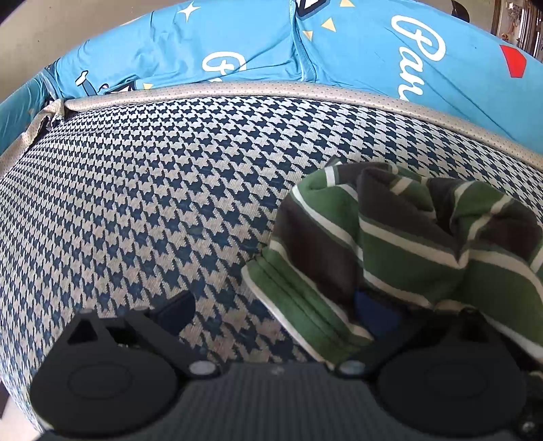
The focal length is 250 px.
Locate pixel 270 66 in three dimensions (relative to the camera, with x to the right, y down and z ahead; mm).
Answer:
(-10, -249, 317)

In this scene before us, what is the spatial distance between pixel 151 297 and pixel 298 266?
114 millimetres

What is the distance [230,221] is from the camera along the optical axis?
20.3 centimetres

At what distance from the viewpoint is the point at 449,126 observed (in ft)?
0.86

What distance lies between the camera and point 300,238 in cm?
14.8

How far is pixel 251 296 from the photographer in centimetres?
16.7

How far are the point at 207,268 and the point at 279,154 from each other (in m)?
0.13

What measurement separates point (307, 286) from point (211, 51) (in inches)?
15.20

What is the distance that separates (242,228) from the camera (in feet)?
0.65

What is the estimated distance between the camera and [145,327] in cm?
7.5

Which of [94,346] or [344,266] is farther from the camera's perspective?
[344,266]

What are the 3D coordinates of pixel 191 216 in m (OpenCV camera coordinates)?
(-0.073, -0.015, 0.208)

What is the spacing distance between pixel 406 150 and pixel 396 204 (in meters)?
0.17

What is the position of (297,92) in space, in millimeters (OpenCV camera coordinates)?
(28, -192, 305)

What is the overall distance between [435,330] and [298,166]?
18.7 cm

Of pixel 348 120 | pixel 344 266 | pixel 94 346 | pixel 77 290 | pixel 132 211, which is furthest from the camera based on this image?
pixel 348 120

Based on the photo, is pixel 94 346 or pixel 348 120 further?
pixel 348 120

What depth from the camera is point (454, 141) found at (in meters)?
0.25

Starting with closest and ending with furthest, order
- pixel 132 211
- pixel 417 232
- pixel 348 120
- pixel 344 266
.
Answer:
pixel 417 232 < pixel 344 266 < pixel 132 211 < pixel 348 120

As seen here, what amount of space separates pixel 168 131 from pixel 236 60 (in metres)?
0.16

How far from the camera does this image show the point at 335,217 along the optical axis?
136 mm

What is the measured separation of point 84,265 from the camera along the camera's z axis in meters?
0.19

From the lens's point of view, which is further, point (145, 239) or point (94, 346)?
point (145, 239)
